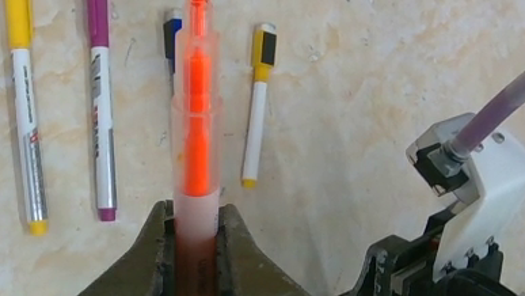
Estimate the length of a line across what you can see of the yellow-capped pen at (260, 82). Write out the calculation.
Physical size ≈ 11.2 cm
Edge pixels: (252, 187), (266, 23)
Apparent size = √((266 − 252)² + (187 − 23)²) = 165 px
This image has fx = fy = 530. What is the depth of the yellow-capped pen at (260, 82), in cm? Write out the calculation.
Depth = focal length × physical size / apparent size = 530 × 11.2 / 165 = 36.0 cm
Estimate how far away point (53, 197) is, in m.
0.293
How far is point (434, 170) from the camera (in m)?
0.243
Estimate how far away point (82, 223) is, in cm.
29.9
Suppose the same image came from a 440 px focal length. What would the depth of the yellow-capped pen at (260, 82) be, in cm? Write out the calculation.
Depth = focal length × physical size / apparent size = 440 × 11.2 / 165 = 29.9 cm
